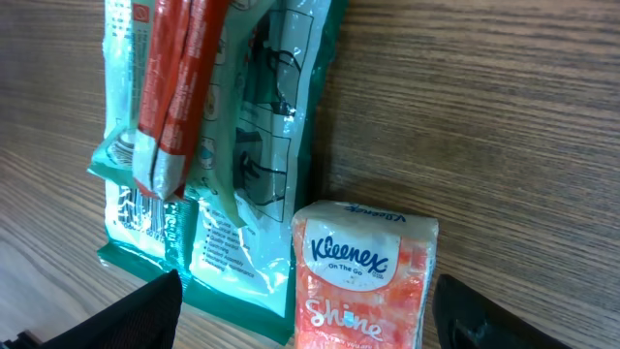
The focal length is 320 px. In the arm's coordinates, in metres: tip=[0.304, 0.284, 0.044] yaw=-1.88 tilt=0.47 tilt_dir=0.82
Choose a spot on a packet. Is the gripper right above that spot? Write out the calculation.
Packet: at (364, 246)
Spot straight below the gripper: (335, 253)
Gap right in the picture ≈ 0.011 m
Gap up in the picture ≈ 0.005 m
Picture right, in the arm's axes = (cos(yaw), sin(yaw)) = (cos(-1.88), sin(-1.88)) = (-0.304, -0.953)
Picture up, in the arm's axes = (-sin(yaw), cos(yaw)) = (0.953, -0.304)
Move = gap right × picture right + gap up × picture up = 0.011 × (-0.304, -0.953) + 0.005 × (0.953, -0.304) = (0.001, -0.012) m
New position = tip + move = (0.304, 0.284) + (0.001, -0.012) = (0.305, 0.272) m
Distance to move = √(0.001² + (-0.012)²) = 0.012 m
Lined up (within 0.02 m)? 0.012 < 0.02, so yes
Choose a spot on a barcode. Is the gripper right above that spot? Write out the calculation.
Barcode: at (140, 208)
Spot straight below the gripper: (335, 253)
Gap right in the picture ≈ -0.128 m
Gap up in the picture ≈ -0.007 m (measured in the arm's xy plane; from this camera angle, the point appears above the landing spot)
Picture right, in the arm's axes = (cos(yaw), sin(yaw)) = (cos(-1.88), sin(-1.88)) = (-0.304, -0.953)
Picture up, in the arm's axes = (-sin(yaw), cos(yaw)) = (0.953, -0.304)
Move = gap right × picture right + gap up × picture up = -0.128 × (-0.304, -0.953) + (-0.007) × (0.953, -0.304) = (0.032, 0.124) m
New position = tip + move = (0.304, 0.284) + (0.032, 0.124) = (0.336, 0.408) m
Distance to move = √(0.032² + 0.124²) = 0.128 m
Lined up (within 0.02 m)? 0.128 ≥ 0.02, so no
